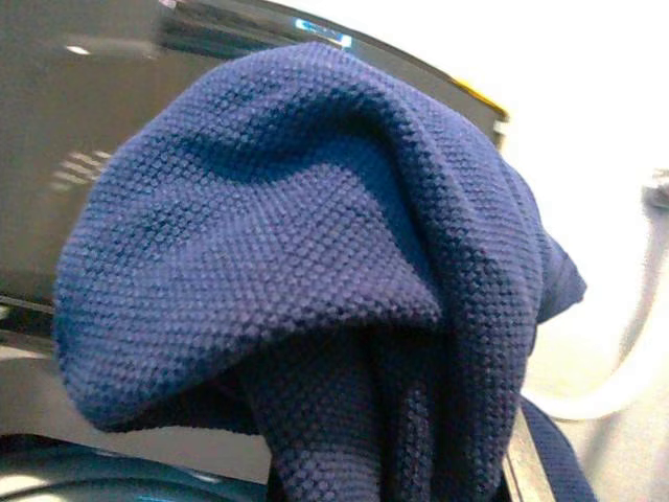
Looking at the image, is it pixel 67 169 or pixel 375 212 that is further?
pixel 67 169

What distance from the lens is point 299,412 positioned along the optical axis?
5.6 cm

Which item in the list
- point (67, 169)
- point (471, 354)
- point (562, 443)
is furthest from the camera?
point (67, 169)

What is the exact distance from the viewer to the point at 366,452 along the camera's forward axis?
0.191 feet

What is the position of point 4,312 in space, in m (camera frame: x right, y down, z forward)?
(-0.260, 0.052, 0.332)

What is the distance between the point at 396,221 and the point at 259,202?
0.020 meters

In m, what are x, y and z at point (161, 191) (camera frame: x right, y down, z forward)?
(-0.026, -0.008, 0.062)

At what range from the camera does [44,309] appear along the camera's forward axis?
345 millimetres

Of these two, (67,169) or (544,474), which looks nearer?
(544,474)

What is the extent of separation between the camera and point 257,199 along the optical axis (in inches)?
2.40

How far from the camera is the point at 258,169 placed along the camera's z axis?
63 millimetres

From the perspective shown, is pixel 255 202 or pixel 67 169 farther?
pixel 67 169

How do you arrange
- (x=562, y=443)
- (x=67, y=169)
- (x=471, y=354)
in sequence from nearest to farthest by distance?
1. (x=471, y=354)
2. (x=562, y=443)
3. (x=67, y=169)

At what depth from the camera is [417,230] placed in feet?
0.198

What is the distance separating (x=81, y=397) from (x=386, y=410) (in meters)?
0.043

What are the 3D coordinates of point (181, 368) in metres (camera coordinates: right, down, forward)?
(-0.019, 0.016, 0.053)

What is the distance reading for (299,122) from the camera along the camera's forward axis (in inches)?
2.37

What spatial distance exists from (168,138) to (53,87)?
355 mm

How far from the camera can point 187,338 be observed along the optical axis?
5.4cm

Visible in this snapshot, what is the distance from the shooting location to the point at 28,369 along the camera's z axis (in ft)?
1.074

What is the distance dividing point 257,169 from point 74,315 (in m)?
0.034

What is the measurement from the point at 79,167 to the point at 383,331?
363 millimetres

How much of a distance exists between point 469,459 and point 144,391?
44 mm
